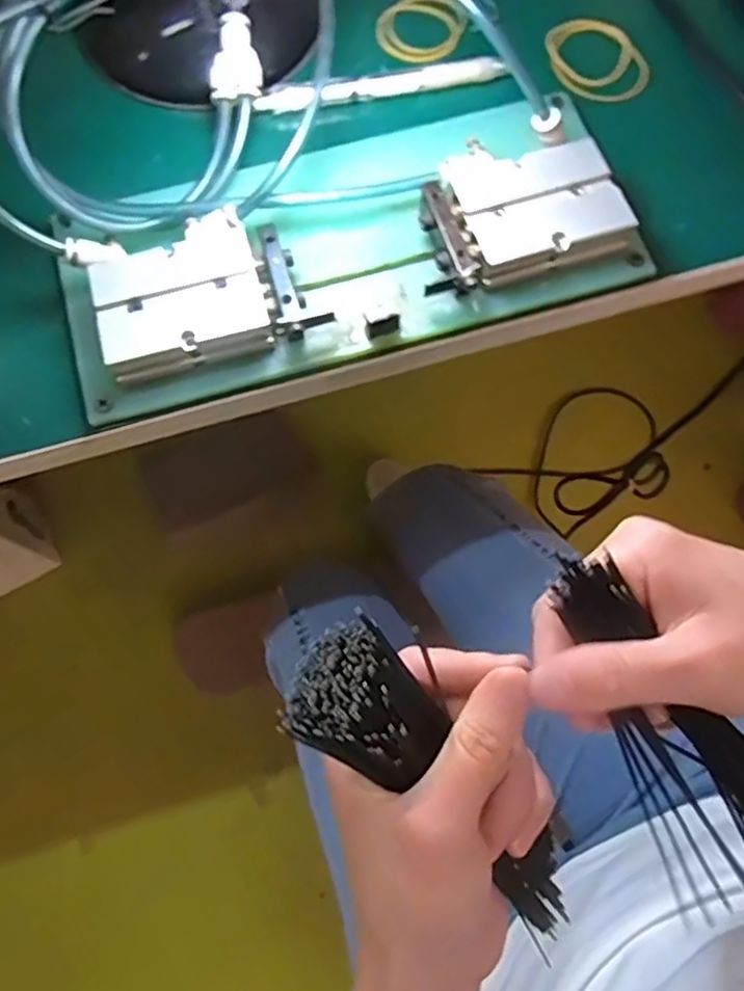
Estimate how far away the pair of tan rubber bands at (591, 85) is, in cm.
40.0
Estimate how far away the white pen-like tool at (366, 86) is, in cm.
38.6
